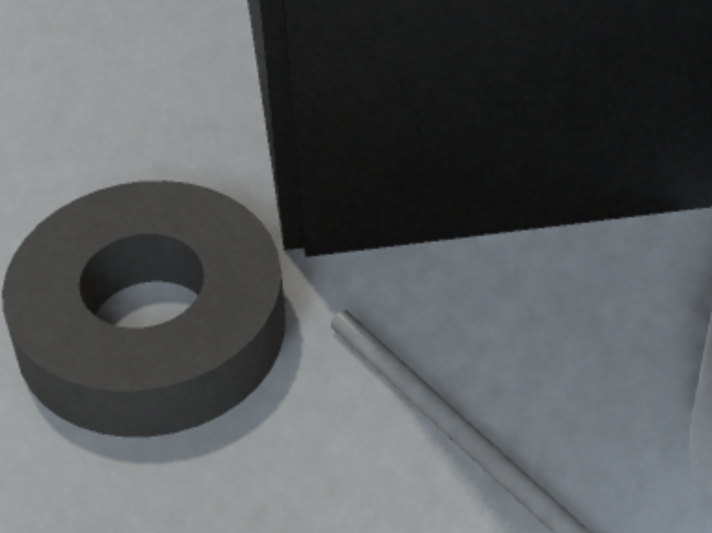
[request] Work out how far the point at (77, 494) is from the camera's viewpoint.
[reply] 40.0 centimeters
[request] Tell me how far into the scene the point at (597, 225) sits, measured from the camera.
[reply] 45.3 centimeters
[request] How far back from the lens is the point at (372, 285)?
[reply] 44.2 centimeters
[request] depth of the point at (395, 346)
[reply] 42.7 centimeters
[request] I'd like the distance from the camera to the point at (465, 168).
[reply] 43.2 centimeters
